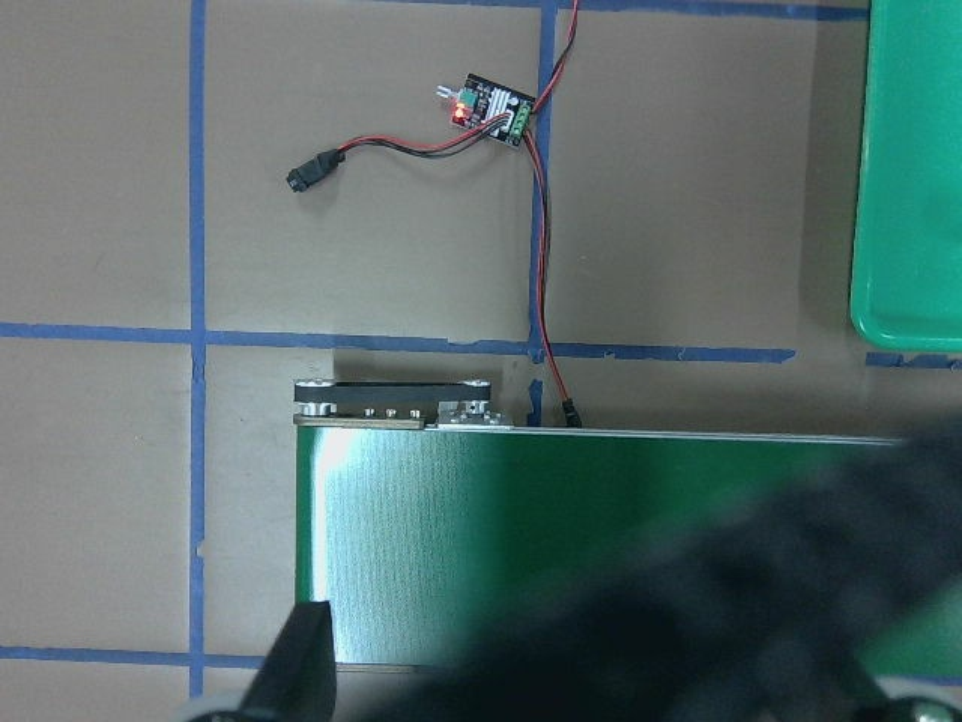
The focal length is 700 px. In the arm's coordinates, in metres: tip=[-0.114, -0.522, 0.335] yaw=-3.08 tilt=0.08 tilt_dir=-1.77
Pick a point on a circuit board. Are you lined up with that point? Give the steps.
Circuit board: pixel (483, 98)
Spot straight below the gripper: (500, 440)
Gap right in the image ≈ -0.006 m
Gap up in the image ≈ 0.227 m
Image right, in the arm's axes = (cos(yaw), sin(yaw)) = (cos(-3.08), sin(-3.08)) = (-0.998, -0.062)
Image up, in the arm's axes = (-sin(yaw), cos(yaw)) = (0.062, -0.998)
Move = gap right · image right + gap up · image up = -0.006 · (-0.998, -0.062) + 0.227 · (0.062, -0.998) = (0.020, -0.226) m
New position = tip + move = (-0.114, -0.522) + (0.020, -0.226) = (-0.094, -0.748) m
Distance to move = √(0.020² + (-0.226)²) = 0.227 m
Lined up (within 0.02 m)? 0.227 ≥ 0.02, so no
